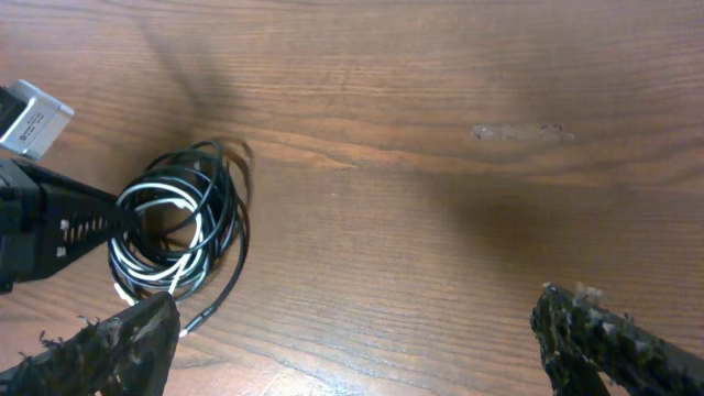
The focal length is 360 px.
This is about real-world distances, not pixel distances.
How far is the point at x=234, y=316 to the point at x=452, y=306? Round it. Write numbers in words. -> seven inches
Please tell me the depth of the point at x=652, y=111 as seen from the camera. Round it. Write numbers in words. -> eleven inches
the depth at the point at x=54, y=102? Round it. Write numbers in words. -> nine inches
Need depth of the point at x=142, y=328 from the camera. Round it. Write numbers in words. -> three inches
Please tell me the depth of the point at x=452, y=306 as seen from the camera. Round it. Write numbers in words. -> eleven inches
